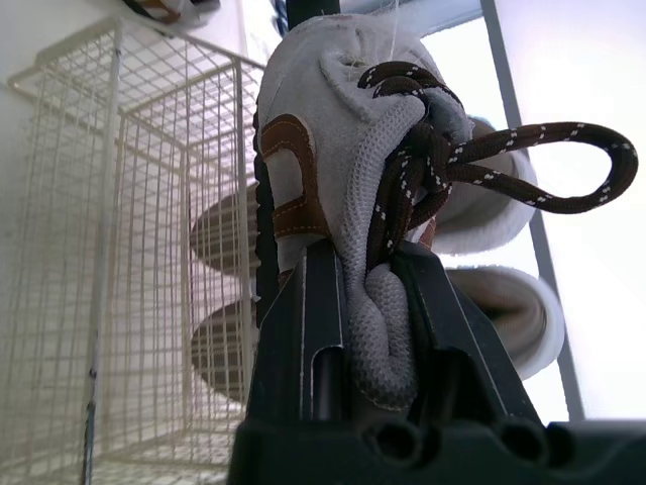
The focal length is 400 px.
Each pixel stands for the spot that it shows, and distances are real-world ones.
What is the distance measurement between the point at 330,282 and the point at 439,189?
0.03m

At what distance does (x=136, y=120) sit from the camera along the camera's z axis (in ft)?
0.90

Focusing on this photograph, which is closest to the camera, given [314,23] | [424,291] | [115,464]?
[424,291]

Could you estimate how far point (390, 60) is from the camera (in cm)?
10.4

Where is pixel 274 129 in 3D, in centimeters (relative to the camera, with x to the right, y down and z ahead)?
(-1.3, -2.7, 9.6)

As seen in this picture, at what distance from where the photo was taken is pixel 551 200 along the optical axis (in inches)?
3.15

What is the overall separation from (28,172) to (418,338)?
0.26m

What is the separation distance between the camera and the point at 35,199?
0.23 m

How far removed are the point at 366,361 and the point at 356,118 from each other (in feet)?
0.16

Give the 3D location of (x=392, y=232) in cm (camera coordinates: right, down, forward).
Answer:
(1.3, -0.2, 7.9)

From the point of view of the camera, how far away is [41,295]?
8.72 inches

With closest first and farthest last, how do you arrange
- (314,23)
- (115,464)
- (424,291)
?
(424,291) → (314,23) → (115,464)

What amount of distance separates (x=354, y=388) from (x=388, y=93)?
0.197 ft

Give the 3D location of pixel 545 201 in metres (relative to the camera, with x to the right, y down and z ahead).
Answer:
(0.045, -0.008, 0.080)

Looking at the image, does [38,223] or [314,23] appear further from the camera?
[38,223]

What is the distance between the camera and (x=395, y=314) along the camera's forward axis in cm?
6.8

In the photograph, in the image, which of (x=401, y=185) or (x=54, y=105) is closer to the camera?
(x=401, y=185)

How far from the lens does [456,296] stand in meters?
0.07

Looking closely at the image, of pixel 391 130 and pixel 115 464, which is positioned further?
pixel 115 464

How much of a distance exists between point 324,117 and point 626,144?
5.9 cm

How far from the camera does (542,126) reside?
80mm

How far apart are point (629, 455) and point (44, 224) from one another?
0.28 m

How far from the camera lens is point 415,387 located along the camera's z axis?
0.06 meters
